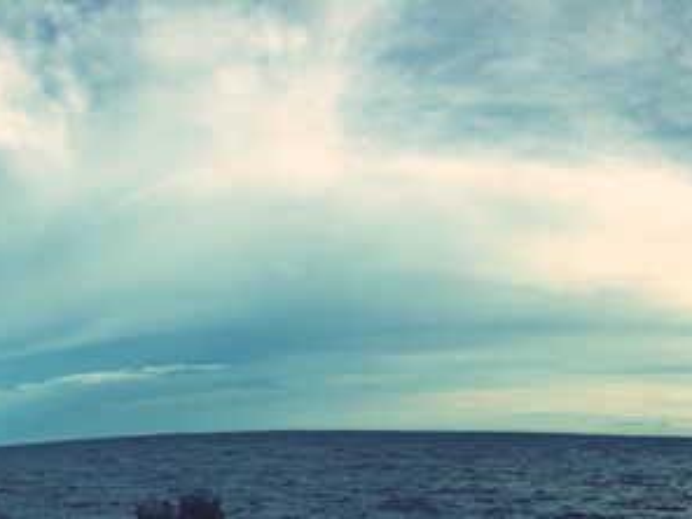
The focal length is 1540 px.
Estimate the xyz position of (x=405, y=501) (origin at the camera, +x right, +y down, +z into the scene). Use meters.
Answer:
(2.30, 9.98, 64.19)

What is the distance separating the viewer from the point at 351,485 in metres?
79.1

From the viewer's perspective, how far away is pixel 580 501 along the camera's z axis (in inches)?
2452

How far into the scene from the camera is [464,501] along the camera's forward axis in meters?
63.1

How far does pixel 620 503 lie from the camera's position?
61.1m

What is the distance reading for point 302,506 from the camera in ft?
201

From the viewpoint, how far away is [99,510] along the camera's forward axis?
2495 inches

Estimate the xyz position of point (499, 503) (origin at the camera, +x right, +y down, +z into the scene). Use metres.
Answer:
(5.79, 9.51, 61.04)

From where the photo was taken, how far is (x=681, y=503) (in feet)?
201

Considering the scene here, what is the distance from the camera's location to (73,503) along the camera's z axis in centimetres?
6990

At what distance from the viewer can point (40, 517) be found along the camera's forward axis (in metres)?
61.1
